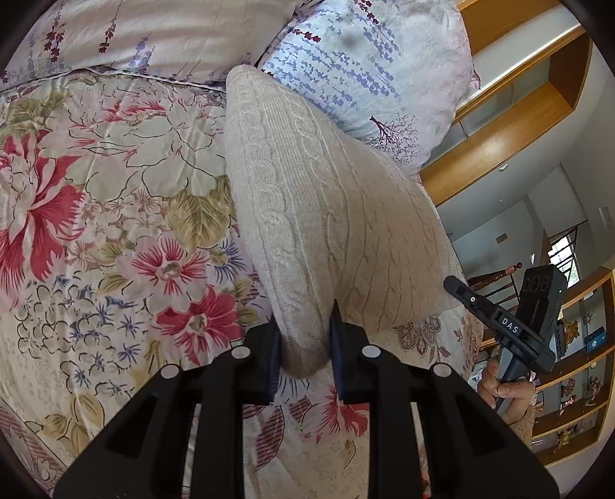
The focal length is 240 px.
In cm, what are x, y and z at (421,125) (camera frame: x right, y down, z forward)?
(18.8, -20.3, 31.2)

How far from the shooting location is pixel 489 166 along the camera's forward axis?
3.760ft

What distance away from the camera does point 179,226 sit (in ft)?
0.38

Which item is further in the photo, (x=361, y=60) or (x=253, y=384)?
(x=361, y=60)

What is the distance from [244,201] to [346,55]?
0.23m

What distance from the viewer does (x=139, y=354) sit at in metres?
0.07

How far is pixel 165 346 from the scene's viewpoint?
0.09 metres

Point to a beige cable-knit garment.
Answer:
(308,199)

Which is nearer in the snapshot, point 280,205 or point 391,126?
point 280,205

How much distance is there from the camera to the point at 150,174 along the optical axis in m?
0.12

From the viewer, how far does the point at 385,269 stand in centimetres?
15.3

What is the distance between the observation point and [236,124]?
132 mm

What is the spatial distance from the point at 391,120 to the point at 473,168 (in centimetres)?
140.6

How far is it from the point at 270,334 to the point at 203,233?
0.07 m

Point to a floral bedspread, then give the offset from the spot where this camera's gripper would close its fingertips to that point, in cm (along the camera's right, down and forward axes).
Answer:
[108, 199], offset (-10.5, -6.2, -3.9)

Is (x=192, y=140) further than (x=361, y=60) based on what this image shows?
No

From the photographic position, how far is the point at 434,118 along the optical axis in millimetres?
314

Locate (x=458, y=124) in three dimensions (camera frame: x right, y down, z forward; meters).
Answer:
(0.961, -0.799, 1.105)

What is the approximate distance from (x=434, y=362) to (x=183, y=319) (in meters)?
0.27
